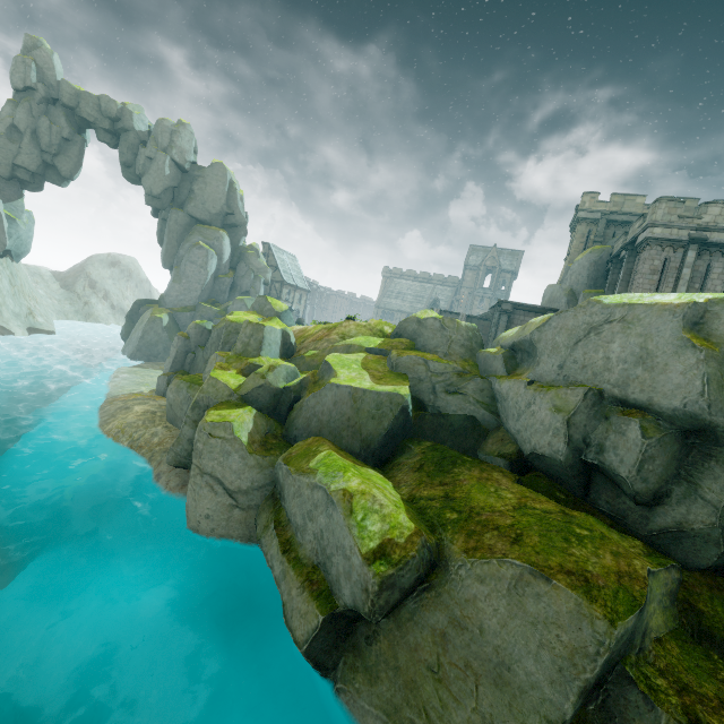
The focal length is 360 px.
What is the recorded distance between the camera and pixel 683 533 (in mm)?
8625

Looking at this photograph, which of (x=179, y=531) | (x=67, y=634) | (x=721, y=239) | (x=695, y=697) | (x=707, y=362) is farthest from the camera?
(x=721, y=239)

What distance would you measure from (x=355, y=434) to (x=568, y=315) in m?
8.15

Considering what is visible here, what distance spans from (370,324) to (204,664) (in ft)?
53.9

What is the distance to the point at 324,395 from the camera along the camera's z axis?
46.9 feet

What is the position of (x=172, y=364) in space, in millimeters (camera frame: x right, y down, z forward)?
(-13912, 208, 26578)

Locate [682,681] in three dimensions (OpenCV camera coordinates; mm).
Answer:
(5793, 5773, 6539)

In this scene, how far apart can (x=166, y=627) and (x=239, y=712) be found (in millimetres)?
3214

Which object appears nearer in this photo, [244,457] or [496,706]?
[496,706]

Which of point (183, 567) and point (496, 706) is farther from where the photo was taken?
point (183, 567)

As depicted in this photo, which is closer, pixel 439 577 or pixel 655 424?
pixel 439 577

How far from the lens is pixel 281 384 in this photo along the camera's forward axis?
15.6 metres

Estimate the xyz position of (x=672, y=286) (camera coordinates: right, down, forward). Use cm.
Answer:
(1686, -408, 1966)

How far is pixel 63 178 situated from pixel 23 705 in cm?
5024

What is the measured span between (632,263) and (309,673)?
25.6 meters

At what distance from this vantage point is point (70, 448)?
19250 millimetres

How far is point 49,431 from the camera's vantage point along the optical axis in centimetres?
2136

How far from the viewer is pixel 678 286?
19344 millimetres

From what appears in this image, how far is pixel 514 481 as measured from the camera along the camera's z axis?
10688 mm

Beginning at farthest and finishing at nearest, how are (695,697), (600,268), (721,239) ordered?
(600,268) → (721,239) → (695,697)

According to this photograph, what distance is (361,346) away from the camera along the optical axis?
18.6m

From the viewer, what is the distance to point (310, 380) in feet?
53.0

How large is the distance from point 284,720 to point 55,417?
2324 centimetres
